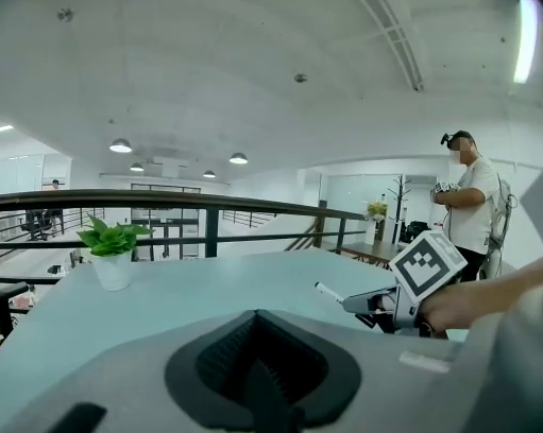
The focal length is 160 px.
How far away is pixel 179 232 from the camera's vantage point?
21.347 ft

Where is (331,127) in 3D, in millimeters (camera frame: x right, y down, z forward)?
(1371, -2027, 3420)

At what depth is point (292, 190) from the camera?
4.797m

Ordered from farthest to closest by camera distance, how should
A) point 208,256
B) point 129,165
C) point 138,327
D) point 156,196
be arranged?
point 129,165 → point 208,256 → point 156,196 → point 138,327

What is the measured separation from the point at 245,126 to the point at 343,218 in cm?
431.6

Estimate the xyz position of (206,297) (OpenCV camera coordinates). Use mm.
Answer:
(-156, 198, 341)

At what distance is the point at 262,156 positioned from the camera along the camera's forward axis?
17.144ft

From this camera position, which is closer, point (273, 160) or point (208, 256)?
point (208, 256)

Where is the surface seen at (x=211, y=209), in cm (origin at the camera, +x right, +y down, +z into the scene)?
(-30.6, -4.0, 79.6)

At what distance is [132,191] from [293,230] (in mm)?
2871

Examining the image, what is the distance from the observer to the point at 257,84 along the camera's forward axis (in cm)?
295.3

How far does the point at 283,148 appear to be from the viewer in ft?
14.927

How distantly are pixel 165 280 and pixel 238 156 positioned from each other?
14.589 feet

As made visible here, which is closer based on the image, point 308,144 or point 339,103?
point 339,103

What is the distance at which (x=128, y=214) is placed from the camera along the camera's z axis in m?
5.136

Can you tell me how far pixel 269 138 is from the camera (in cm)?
494.1

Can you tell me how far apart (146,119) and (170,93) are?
4.462 feet

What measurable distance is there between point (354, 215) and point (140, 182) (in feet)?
23.322

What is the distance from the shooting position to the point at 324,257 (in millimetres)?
824

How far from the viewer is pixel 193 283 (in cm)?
39.3

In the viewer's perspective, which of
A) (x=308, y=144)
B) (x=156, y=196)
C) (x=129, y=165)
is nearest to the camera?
(x=156, y=196)

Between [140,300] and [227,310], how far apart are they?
0.207 meters

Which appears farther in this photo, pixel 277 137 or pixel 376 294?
pixel 277 137
